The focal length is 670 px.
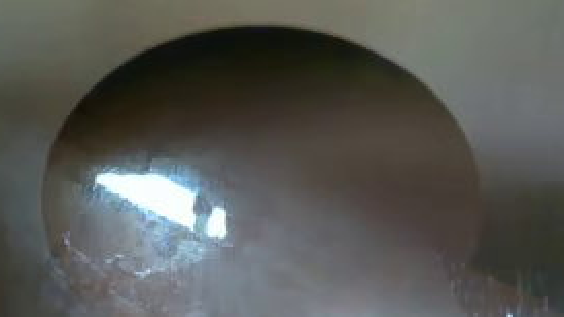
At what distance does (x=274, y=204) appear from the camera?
0.271 ft

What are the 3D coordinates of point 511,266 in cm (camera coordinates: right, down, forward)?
(3.0, 1.4, 8.9)

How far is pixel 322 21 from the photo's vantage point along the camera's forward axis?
0.235ft

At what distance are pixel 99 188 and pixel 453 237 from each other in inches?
1.76

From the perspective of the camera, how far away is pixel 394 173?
3.19 inches

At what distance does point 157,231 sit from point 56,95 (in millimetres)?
21

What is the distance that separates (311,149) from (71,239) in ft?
0.11

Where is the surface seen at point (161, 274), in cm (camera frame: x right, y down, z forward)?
(-1.6, 1.5, 8.7)

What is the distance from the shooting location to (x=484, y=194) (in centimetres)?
8.3

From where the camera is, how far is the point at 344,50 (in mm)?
73

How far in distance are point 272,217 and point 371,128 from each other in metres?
0.02

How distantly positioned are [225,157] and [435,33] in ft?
0.09

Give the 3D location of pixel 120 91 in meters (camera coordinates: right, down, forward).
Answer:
(-0.018, -0.008, 0.075)

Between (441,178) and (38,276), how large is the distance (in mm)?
53

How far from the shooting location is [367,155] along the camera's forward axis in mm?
80

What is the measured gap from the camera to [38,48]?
0.239 feet

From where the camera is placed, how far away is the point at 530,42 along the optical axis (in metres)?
0.07

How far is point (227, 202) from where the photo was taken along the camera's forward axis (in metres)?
0.08
